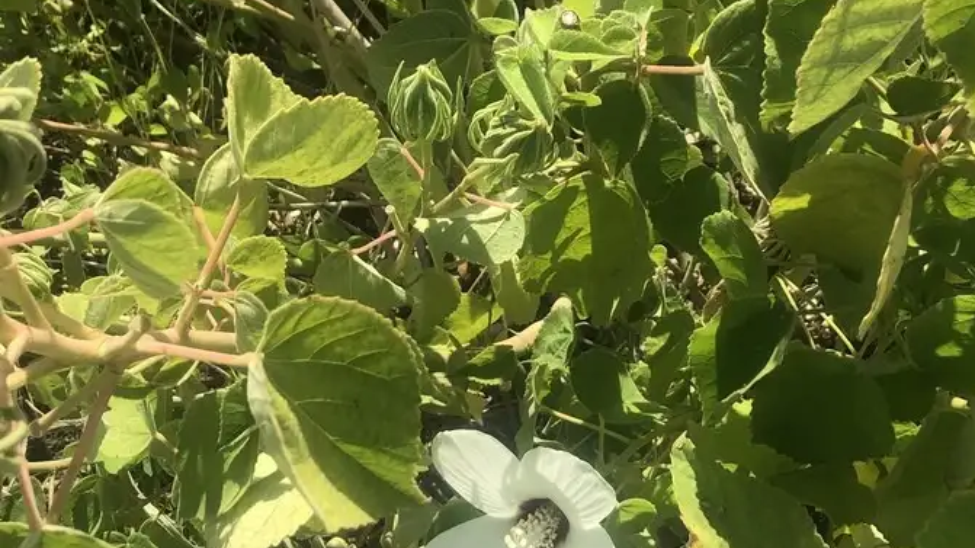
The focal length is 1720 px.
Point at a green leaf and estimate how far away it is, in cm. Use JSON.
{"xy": [342, 406], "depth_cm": 44.9}
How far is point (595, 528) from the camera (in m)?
0.515
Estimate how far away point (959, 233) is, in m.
0.540
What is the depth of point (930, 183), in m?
0.534
